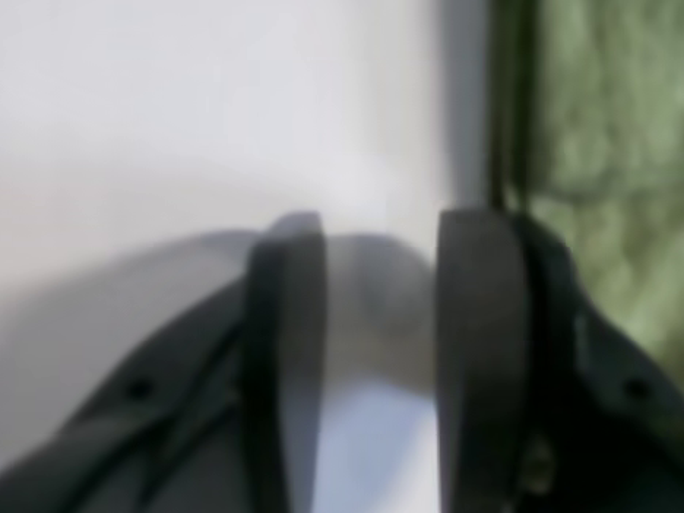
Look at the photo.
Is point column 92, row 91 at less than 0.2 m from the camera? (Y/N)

Y

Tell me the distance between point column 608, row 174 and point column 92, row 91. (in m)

0.079 m

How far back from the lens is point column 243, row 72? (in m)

0.123 m

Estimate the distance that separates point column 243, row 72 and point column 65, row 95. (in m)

0.026 m

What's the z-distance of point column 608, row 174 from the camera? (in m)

0.123 m

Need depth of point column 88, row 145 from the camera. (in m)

0.120 m

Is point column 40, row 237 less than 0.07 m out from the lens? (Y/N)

N

